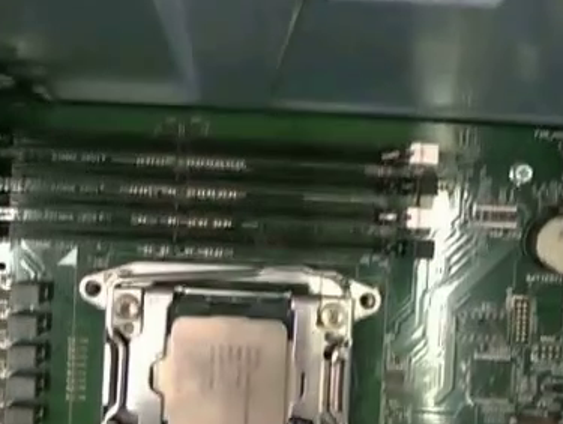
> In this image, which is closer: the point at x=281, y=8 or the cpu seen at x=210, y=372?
Looks like the point at x=281, y=8.
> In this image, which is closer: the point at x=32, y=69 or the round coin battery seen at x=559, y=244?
Looks like the point at x=32, y=69.
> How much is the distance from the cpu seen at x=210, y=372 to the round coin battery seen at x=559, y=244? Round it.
Around 13 cm.
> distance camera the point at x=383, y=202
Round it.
Its depth is about 21 cm.
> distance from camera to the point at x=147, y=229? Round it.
About 20 cm.
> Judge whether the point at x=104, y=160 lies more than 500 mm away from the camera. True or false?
False.
